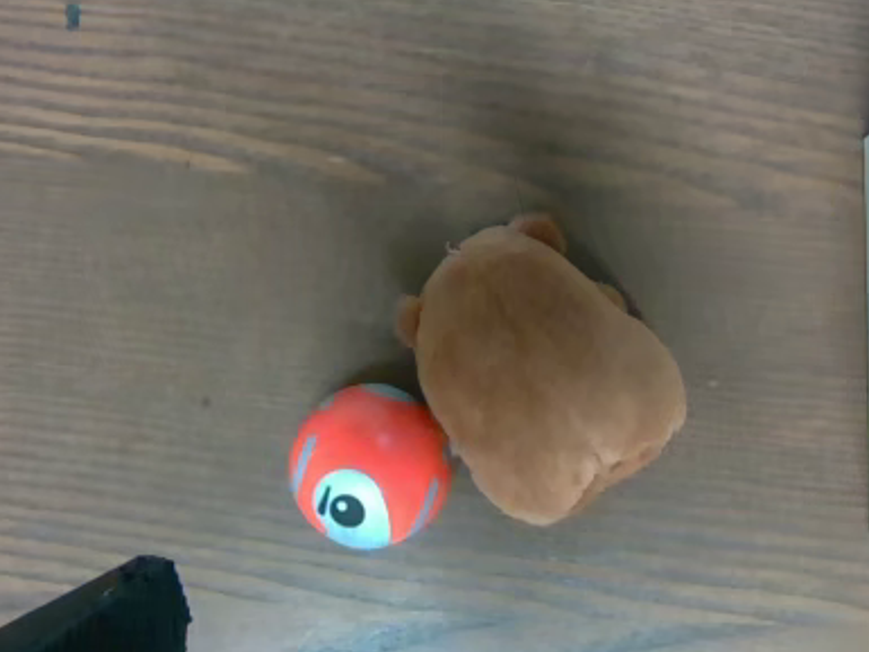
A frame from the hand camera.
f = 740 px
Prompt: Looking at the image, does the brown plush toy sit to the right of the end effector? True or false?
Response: True.

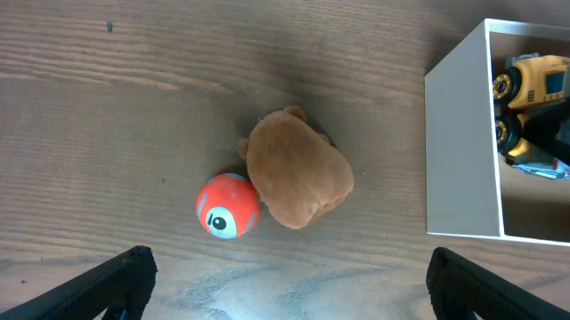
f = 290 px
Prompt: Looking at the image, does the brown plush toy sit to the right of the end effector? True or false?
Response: True.

